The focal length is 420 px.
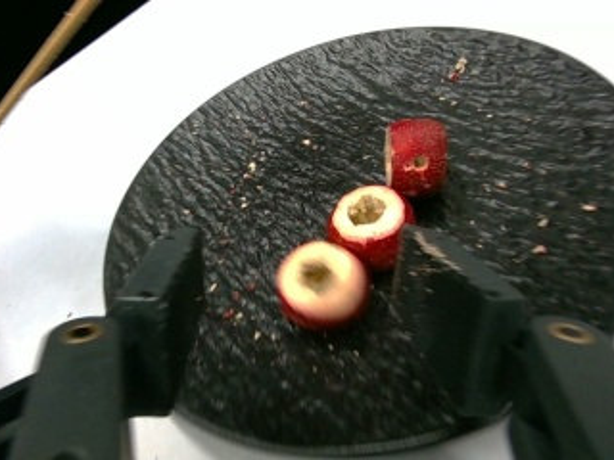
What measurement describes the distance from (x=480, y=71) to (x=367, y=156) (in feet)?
0.201

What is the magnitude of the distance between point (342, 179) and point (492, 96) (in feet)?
0.230

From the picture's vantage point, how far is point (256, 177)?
0.204 meters

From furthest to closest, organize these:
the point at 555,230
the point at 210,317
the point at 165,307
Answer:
1. the point at 210,317
2. the point at 555,230
3. the point at 165,307

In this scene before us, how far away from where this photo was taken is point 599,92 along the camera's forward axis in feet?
0.507

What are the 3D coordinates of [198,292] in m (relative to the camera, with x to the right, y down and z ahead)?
(-0.025, 0.014, 0.094)

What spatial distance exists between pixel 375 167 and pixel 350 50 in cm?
8.1

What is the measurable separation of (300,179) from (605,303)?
0.122m

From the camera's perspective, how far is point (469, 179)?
0.541ft

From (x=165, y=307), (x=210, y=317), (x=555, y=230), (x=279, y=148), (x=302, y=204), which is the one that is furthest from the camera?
(x=279, y=148)

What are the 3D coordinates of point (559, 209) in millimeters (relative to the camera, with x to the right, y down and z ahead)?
(80, -6, 140)

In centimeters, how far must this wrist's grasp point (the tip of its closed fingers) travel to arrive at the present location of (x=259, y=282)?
5.7

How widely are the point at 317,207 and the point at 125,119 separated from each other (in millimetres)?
207

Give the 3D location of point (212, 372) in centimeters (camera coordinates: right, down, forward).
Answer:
(-3.2, 4.8, 13.8)

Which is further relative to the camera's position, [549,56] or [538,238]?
[549,56]

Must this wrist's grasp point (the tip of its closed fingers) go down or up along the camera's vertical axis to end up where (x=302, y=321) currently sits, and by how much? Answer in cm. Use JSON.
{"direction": "down", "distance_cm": 2.3}

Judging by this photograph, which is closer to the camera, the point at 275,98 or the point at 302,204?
the point at 302,204

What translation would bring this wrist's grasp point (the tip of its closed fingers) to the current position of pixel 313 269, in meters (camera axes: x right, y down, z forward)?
(0.002, 0.007, 0.029)

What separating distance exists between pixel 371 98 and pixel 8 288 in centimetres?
22.8

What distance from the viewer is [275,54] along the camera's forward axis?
0.297 m

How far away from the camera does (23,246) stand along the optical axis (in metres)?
0.249

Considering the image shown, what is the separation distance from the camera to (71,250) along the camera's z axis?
23.1 cm

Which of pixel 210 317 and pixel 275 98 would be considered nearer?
pixel 210 317

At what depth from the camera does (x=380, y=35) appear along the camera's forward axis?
22.4cm

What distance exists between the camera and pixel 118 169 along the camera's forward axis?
0.269 metres

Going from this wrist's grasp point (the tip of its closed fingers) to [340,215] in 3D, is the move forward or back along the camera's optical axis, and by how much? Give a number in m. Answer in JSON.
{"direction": "forward", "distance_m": 0.036}

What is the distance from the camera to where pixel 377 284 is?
0.150m
